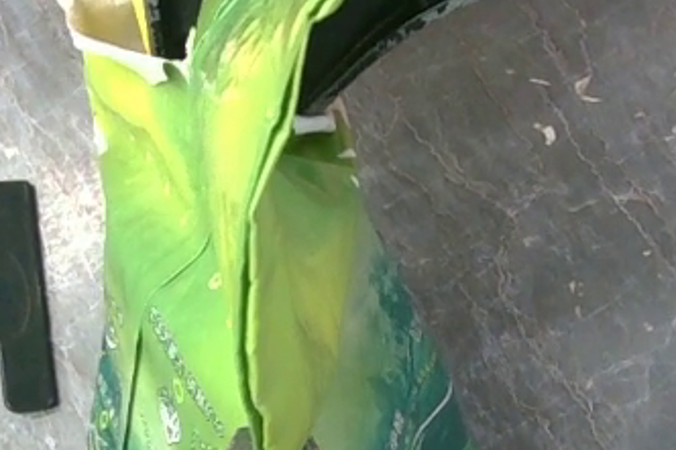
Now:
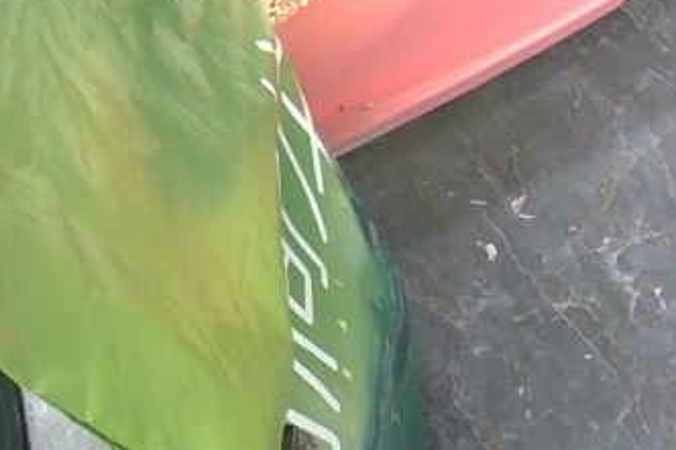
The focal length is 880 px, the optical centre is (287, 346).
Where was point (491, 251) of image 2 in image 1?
[550, 135]
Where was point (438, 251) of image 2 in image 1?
[492, 133]
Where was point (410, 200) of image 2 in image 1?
[465, 76]
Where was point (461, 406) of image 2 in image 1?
[507, 299]
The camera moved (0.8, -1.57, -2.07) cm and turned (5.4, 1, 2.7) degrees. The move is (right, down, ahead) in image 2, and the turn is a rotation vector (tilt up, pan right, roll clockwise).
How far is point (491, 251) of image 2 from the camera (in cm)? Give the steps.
In image 1: (550, 135)
Lens distortion: small
With the camera's turn undone = (550, 135) rotated by (-5.4, -1, -2.7) degrees = (521, 210)
Parallax in y = 210 - 251 = -41 px
Pixels from centre = 210 - 346 = -136 px
Depth = (focal length · move down - pixels from centre · move ahead) / parallax = (880 · (-1.57) - (-136) · (-2.07)) / (-41) = (-1381.6 - 281.52) / (-41) = -1663.12 / (-41) = 40.6 cm
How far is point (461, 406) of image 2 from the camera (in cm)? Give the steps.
In image 1: (507, 299)
Lens distortion: small
With the camera's turn undone = (507, 299) rotated by (-5.4, -1, -2.7) degrees = (490, 372)
Parallax in y = 372 - 406 = -34 px
Pixels from centre = 372 - 346 = 26 px
Depth = (focal length · move down - pixels from centre · move ahead) / parallax = (880 · (-1.57) - 26 · (-2.07)) / (-34) = (-1381.6 - (-53.82)) / (-34) = -1327.78 / (-34) = 39.1 cm
